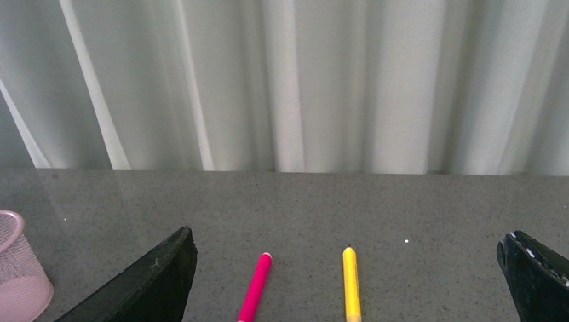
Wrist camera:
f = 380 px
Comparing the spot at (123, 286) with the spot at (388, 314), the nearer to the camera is the spot at (123, 286).
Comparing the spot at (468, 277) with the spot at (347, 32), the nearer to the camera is the spot at (468, 277).
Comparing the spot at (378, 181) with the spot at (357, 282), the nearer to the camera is the spot at (357, 282).
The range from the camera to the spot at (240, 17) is 21.6 inches.
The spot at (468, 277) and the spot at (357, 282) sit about 5.0 inches from each other.
